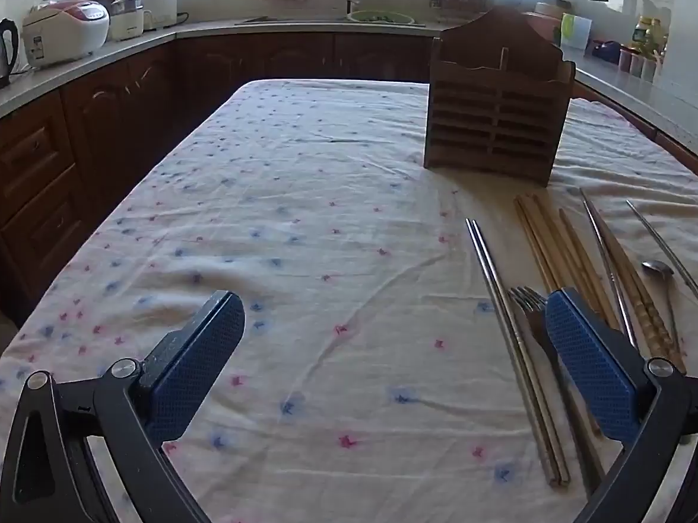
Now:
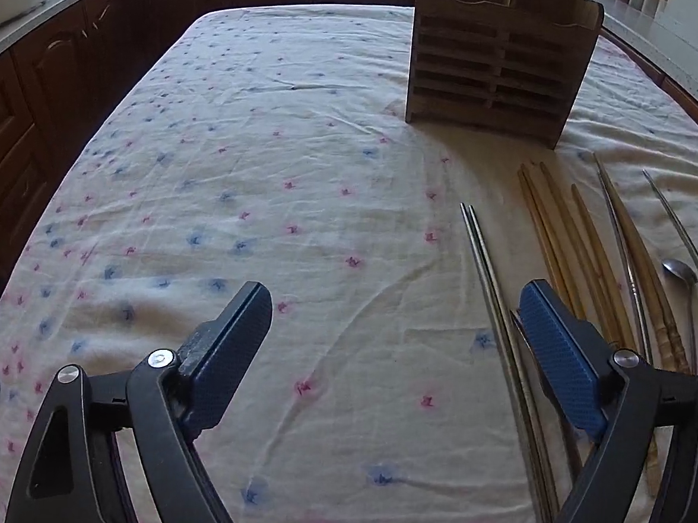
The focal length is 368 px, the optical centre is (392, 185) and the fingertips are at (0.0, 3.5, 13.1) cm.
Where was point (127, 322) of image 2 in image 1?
[195, 284]
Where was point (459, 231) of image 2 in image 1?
[465, 237]
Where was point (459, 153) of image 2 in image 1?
[467, 188]
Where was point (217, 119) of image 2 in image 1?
[270, 158]
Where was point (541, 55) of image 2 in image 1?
[529, 107]
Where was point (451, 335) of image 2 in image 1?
[458, 301]
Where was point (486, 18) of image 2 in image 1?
[484, 80]
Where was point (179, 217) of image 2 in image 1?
[242, 219]
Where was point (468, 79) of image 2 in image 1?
[473, 130]
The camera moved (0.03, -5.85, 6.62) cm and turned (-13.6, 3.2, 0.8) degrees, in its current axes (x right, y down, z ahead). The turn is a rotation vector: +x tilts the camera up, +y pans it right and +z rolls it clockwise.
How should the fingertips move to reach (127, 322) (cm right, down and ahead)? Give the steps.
Match in image 1: (195, 284)
Lens distortion: too large to triangulate
Depth ≈ 15.3 cm
Right of the camera ≈ -14.6 cm
Down from the camera ≈ 7.5 cm
Offset = (right, down, depth) - fingertips = (-14.6, 7.5, 15.3) - (0.0, 3.5, 13.1) = (-14.6, 4.0, 2.2) cm
Would closing now pinch that exact spot? no
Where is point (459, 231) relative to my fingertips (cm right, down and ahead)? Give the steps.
Match in image 1: (465, 237)
Lens distortion: small
Without the rotation = (465, 237) rotated by (13.6, -3.2, -0.8) degrees = (444, 148)
Shift in y = 148 - 231 = -83 px
Pixels from centre = 148 - 185 = -37 px
Depth = (focal length · move down - pixels from centre · move ahead) / shift = (368 · (-5.85) - (-37) · 6.62) / (-83) = (-2152.8 - (-244.94)) / (-83) = -1907.86 / (-83) = 23.0 cm
Right of the camera = (x - centre x) · depth / focal length = (459 - 392) · 23.0 / 368 = 4.2 cm
Down from the camera = (y - centre y) · depth / focal length = (231 - 185) · 23.0 / 368 = 2.9 cm
Offset = (right, down, depth) - fingertips = (4.2, 2.9, 23.0) - (0.0, 3.5, 13.1) = (4.2, -0.6, 9.9) cm
Would closing now pinch that exact spot? no
